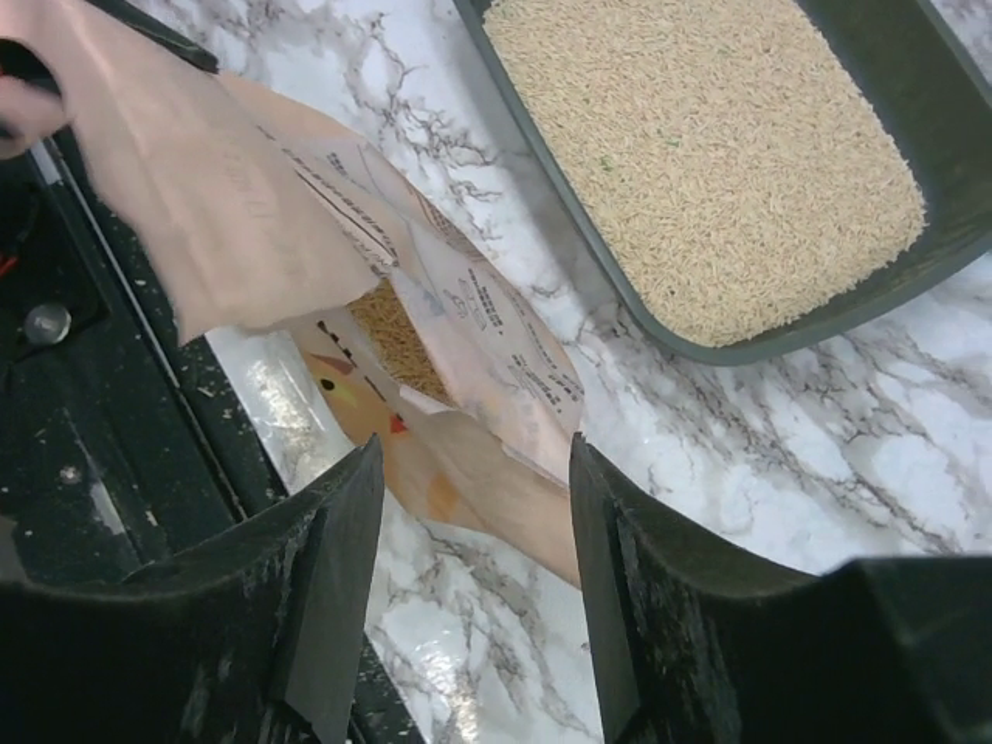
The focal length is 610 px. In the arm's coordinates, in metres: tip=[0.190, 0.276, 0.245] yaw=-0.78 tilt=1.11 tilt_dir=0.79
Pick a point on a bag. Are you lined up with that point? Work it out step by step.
Bag: at (270, 217)
Spot straight below the gripper: (487, 477)
Error right in the picture ~ -0.051 m
Error up in the picture ~ 0.060 m
Picture right, in the arm's axes = (cos(yaw), sin(yaw)) = (cos(-0.78), sin(-0.78)) = (0.711, -0.703)
Picture up, in the arm's axes = (-sin(yaw), cos(yaw)) = (0.703, 0.711)
Move = error right * picture right + error up * picture up = -0.051 * (0.711, -0.703) + 0.060 * (0.703, 0.711) = (0.006, 0.079) m
New position = tip + move = (0.190, 0.276) + (0.006, 0.079) = (0.196, 0.355) m
Length of the move = sqrt(0.006**2 + 0.079**2) = 0.079 m
Lined up (within 0.02 m)? 0.079 >= 0.02, so no
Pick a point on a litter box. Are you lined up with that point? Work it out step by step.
Litter box: at (927, 92)
Spot straight below the gripper: (487, 477)
Error right in the picture ~ 0.276 m
Error up in the picture ~ 0.242 m
Picture right, in the arm's axes = (cos(yaw), sin(yaw)) = (cos(-0.78), sin(-0.78)) = (0.711, -0.703)
Picture up, in the arm's axes = (-sin(yaw), cos(yaw)) = (0.703, 0.711)
Move = error right * picture right + error up * picture up = 0.276 * (0.711, -0.703) + 0.242 * (0.703, 0.711) = (0.366, -0.022) m
New position = tip + move = (0.190, 0.276) + (0.366, -0.022) = (0.556, 0.254) m
Length of the move = sqrt(0.366**2 + (-0.022)**2) = 0.367 m
Lined up (within 0.02 m)? 0.367 >= 0.02, so no
